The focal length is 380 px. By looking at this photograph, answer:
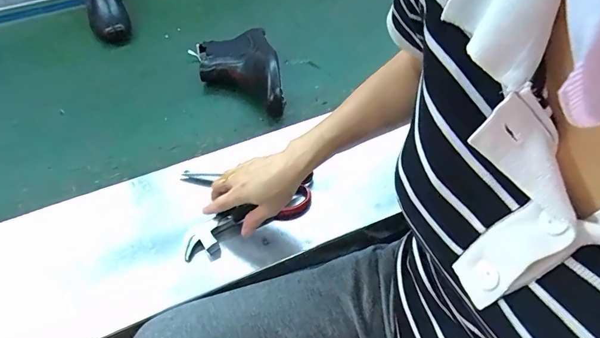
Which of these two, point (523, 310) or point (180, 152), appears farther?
point (180, 152)

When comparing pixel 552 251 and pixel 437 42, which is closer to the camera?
pixel 552 251

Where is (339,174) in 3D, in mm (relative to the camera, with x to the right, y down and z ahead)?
(59, 8, 569)

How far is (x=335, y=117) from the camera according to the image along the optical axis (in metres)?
0.459

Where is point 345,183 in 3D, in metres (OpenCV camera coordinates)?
(0.068, 0.022, 0.574)

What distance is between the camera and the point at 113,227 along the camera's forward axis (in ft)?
1.898

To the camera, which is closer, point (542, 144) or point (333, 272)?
point (542, 144)

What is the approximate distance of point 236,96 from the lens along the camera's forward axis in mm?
763

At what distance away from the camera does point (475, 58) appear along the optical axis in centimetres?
19.7

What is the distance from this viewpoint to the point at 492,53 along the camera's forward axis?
19.2cm

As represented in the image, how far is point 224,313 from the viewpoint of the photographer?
0.430m

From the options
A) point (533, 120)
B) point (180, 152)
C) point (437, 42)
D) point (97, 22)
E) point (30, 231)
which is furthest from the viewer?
point (97, 22)

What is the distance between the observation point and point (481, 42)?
194 millimetres

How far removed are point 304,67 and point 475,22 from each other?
65.8cm

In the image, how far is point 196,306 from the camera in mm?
439

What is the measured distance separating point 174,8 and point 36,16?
358 millimetres

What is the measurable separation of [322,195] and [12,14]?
994 mm

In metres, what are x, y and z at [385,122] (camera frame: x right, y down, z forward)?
(0.101, -0.056, 0.460)

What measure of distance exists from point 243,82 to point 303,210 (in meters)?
0.333

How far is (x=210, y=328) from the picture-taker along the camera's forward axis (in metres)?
0.415

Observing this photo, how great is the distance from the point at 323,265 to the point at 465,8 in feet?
1.205

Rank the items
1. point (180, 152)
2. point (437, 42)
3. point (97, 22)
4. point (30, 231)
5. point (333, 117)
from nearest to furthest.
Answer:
point (437, 42) → point (333, 117) → point (30, 231) → point (180, 152) → point (97, 22)
